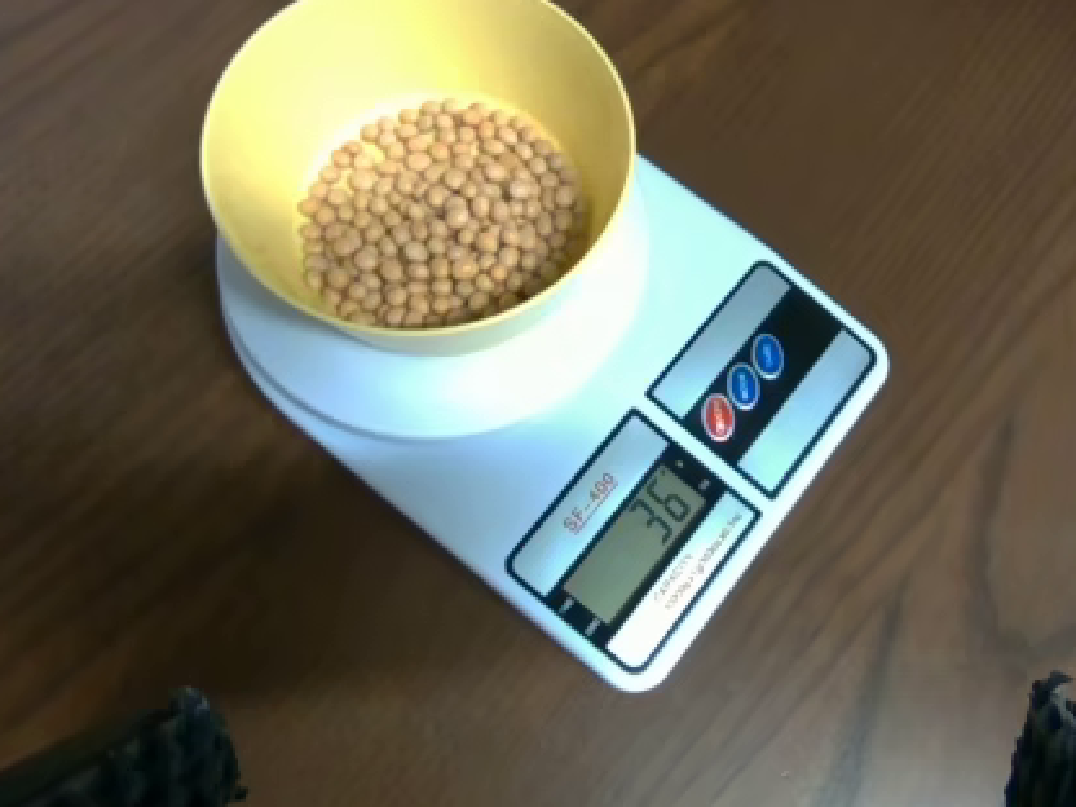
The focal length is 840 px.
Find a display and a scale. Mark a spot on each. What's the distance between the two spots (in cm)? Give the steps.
Display: at (655, 518), depth ≈ 27.3 cm
Scale: at (603, 451), depth ≈ 27.5 cm
Difference across the image ≈ 2.7 cm
Depth difference = 27.5 − 27.3 = 0.2 cm
Total distance = √(difference across the image² + depth difference²) = √(2.7² + 0.2²) = 2.7 cm
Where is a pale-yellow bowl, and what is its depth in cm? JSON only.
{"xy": [373, 47], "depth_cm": 26.3}
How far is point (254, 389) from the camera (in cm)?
29.7
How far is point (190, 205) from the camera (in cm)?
31.7
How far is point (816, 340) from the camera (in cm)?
29.5
